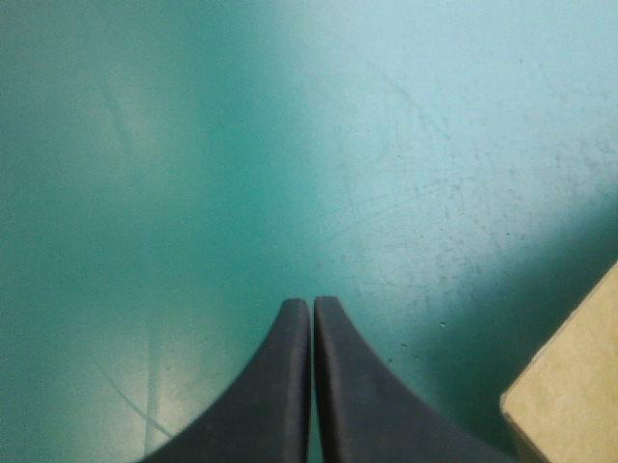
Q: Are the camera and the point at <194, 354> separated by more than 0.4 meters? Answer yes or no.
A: no
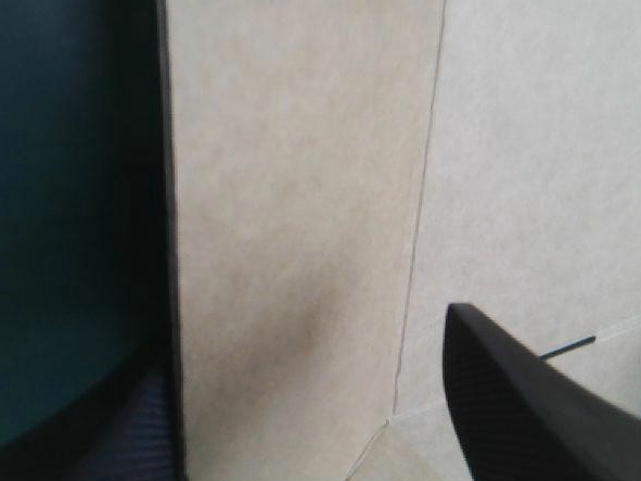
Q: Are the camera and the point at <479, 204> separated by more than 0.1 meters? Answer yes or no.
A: yes
